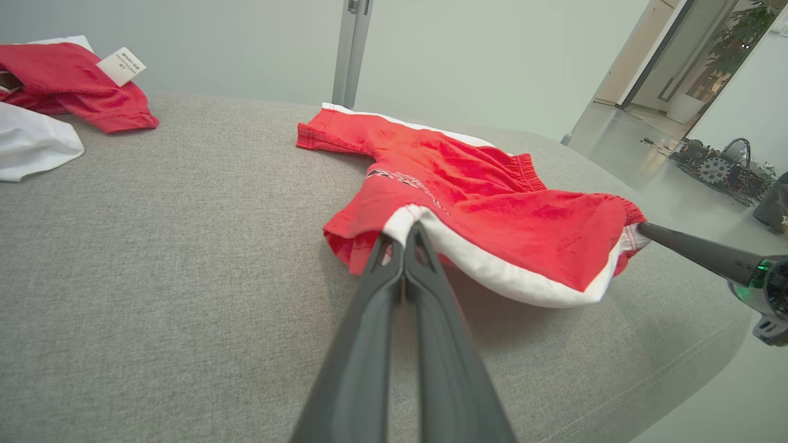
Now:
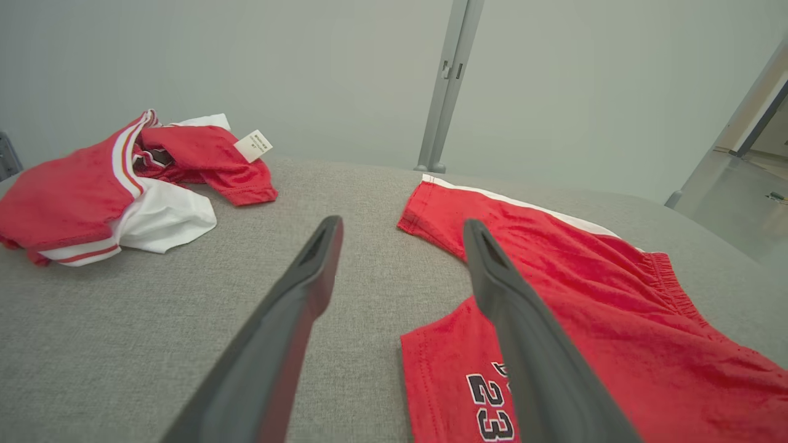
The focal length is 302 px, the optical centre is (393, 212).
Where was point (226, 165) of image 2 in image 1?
[89, 87]
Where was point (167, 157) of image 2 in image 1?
[13, 80]
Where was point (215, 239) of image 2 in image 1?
[83, 166]
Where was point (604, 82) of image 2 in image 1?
[504, 26]
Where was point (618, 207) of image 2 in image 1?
[510, 137]
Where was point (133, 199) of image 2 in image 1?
out of view
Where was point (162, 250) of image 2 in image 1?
[17, 177]
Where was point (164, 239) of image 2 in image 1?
[18, 167]
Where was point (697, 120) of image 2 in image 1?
[582, 67]
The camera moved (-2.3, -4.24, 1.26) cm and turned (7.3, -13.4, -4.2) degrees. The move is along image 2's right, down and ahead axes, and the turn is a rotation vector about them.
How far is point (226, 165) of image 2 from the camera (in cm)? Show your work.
Match in image 1: (89, 87)
Lens distortion: too large to triangulate
Estimated depth ≈ 29.8 cm
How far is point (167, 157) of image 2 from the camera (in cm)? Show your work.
Match in image 1: (13, 80)
Lens distortion: too large to triangulate
Estimated depth ≈ 29.1 cm
